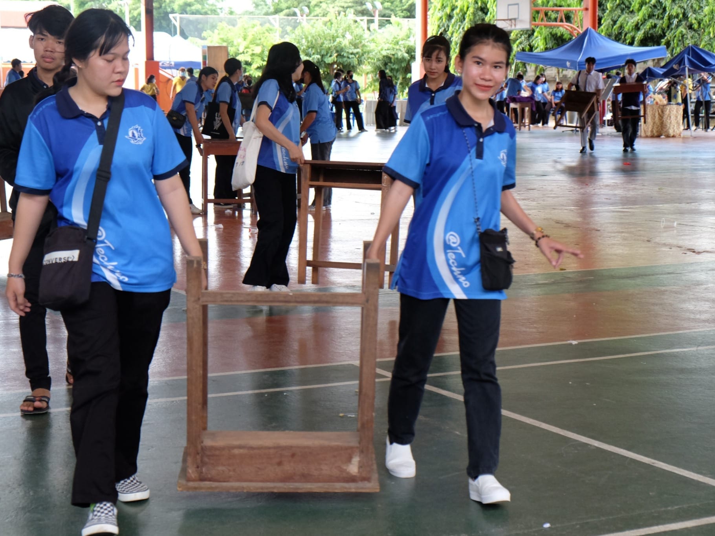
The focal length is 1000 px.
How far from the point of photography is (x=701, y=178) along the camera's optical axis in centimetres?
1701

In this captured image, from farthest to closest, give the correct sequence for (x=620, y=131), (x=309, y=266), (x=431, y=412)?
(x=620, y=131), (x=309, y=266), (x=431, y=412)

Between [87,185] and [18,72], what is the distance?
73.3 feet

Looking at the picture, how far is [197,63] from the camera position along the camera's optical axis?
55001 millimetres

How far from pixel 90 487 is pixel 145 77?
142 ft

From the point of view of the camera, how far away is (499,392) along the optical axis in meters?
3.69

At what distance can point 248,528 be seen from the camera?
11.4ft

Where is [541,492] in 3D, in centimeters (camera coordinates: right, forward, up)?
(71, 381, -86)

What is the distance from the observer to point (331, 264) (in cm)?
810

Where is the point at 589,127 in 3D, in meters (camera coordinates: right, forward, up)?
(5.55, 23.77, 3.37)

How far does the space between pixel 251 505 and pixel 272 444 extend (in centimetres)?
24

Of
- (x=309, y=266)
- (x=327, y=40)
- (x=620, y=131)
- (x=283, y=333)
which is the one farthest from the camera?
(x=327, y=40)

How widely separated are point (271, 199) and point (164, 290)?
12.3 ft

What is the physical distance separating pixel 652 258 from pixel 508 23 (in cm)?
2748

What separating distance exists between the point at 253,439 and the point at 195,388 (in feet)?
1.16

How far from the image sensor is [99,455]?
3.39 metres

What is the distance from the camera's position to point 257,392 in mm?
5121

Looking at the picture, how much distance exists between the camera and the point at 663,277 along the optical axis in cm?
842

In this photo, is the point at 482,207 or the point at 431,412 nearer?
the point at 482,207

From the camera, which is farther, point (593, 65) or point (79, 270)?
point (593, 65)

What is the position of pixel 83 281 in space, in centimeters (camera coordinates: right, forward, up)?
(-89, 324, -4)

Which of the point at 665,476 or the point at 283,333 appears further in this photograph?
the point at 283,333

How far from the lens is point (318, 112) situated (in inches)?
478
